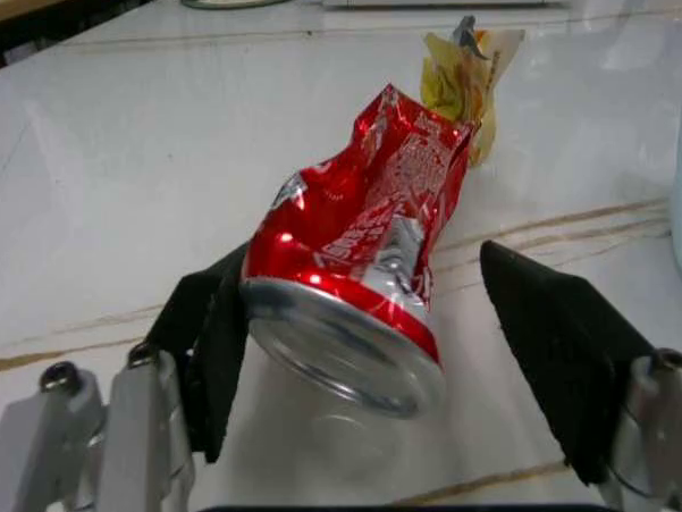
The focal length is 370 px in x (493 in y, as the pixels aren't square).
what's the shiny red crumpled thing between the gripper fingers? It's a crushed drink can.
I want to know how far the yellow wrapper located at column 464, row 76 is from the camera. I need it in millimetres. 189 mm.
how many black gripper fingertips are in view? Two.
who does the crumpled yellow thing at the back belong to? Can't tell from the photo who owns it.
